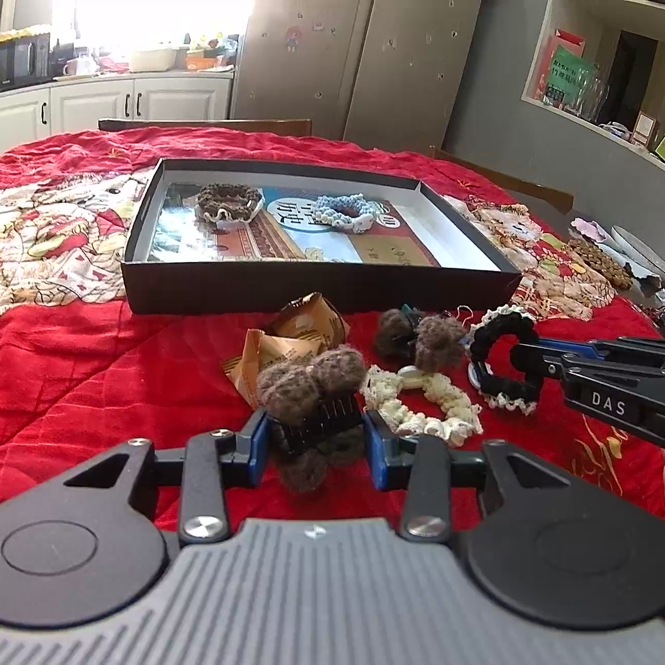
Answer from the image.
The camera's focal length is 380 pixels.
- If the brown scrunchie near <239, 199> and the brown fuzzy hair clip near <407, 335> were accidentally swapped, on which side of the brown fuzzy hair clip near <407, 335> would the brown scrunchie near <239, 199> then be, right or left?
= right
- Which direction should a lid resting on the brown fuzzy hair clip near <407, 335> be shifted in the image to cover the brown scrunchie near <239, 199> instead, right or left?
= left
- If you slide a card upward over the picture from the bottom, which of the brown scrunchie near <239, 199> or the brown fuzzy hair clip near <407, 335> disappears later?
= the brown scrunchie
